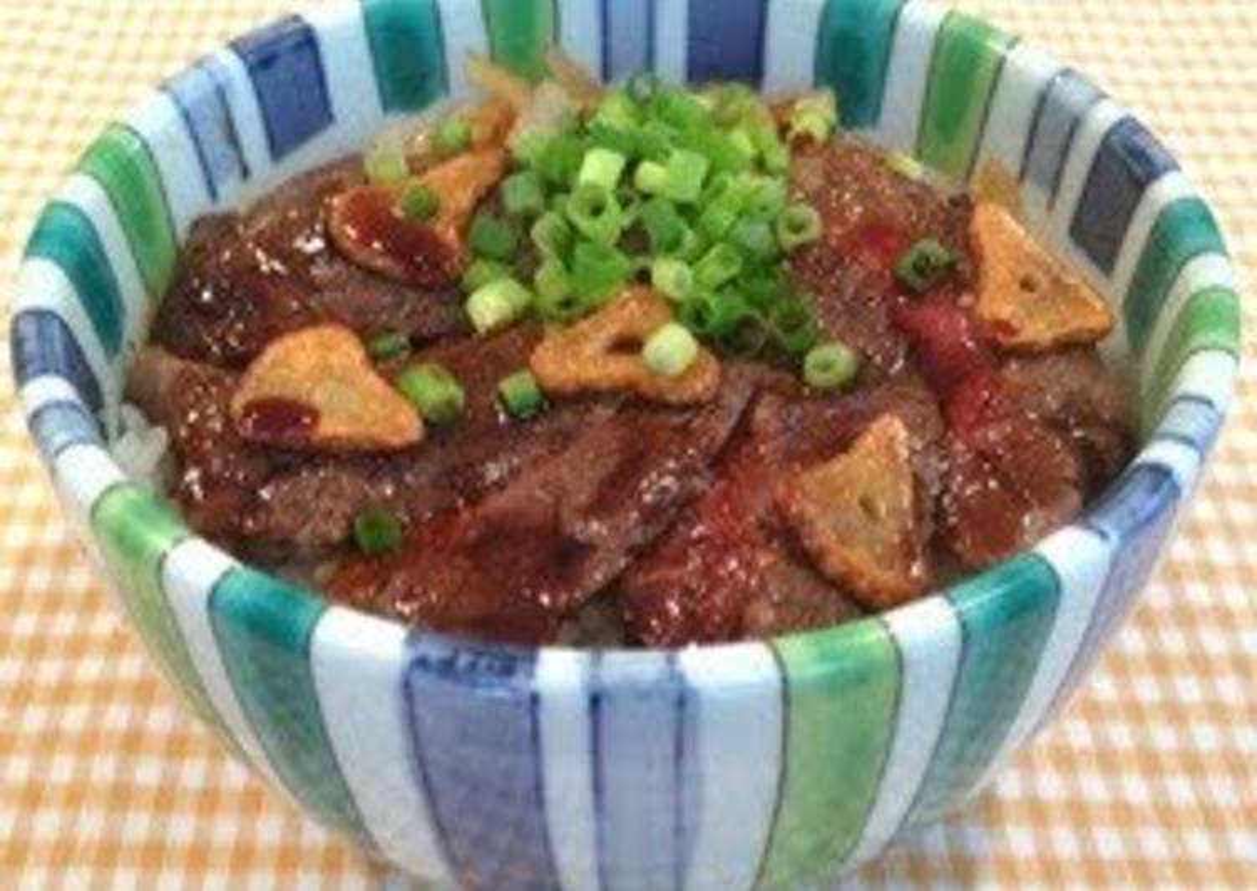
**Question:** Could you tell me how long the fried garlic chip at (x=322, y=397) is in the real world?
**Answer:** 0.9 inches

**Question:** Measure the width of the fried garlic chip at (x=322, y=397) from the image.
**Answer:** 0.6 inches

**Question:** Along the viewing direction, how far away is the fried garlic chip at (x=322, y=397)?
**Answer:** 13.9 inches

